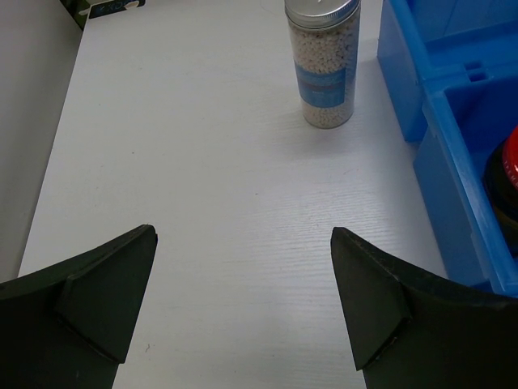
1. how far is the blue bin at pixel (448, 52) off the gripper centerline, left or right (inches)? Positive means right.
9.0
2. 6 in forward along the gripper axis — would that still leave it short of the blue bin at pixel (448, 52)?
yes
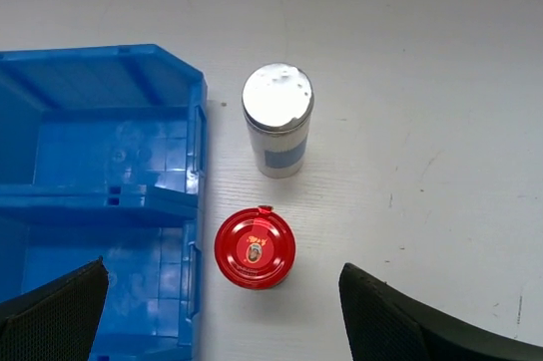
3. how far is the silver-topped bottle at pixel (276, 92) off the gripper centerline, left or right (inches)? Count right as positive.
1.4
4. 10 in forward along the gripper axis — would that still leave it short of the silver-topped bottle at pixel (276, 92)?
no
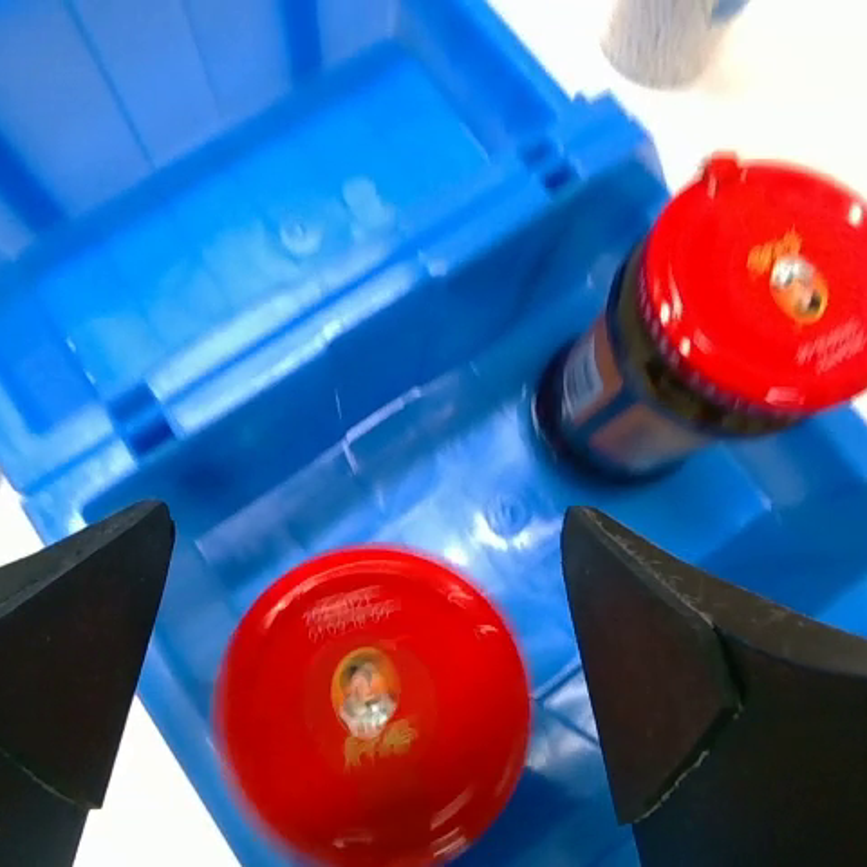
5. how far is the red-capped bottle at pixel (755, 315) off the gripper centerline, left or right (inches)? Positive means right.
3.6
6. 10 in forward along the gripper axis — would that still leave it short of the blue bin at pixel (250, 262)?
no
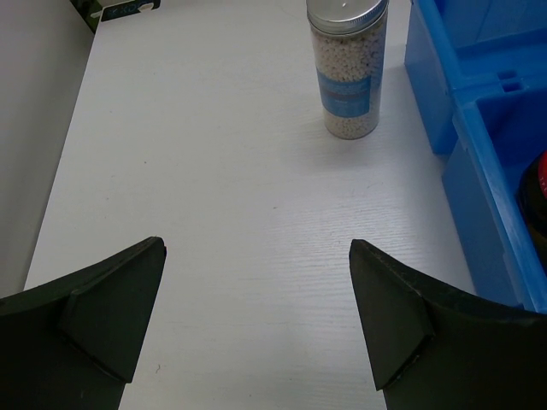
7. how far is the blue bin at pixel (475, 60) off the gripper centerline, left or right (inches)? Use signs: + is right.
9.1
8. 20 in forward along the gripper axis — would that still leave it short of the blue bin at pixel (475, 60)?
no
